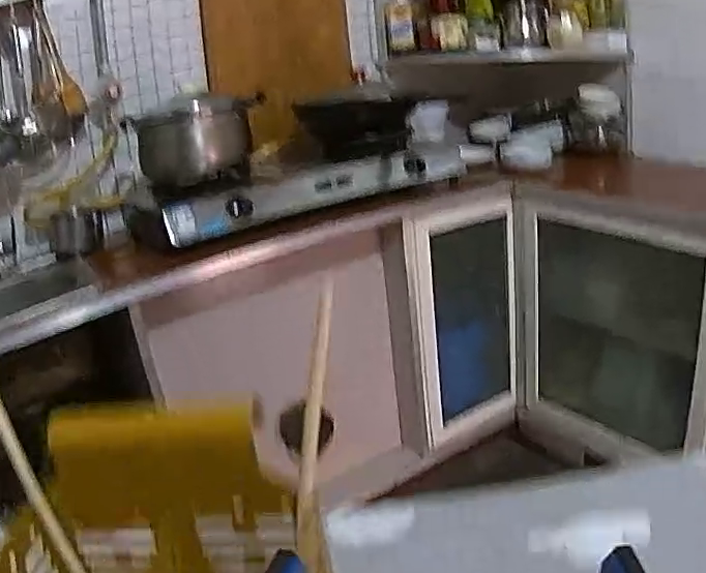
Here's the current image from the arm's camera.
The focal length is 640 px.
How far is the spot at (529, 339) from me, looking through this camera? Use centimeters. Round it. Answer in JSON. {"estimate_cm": 157}
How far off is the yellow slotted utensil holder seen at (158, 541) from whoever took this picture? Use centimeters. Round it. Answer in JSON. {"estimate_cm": 28}
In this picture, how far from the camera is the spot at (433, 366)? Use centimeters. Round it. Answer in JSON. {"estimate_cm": 147}
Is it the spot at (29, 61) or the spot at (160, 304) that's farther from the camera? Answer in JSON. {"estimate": "spot at (29, 61)"}
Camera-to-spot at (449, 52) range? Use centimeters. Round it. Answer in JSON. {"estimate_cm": 173}
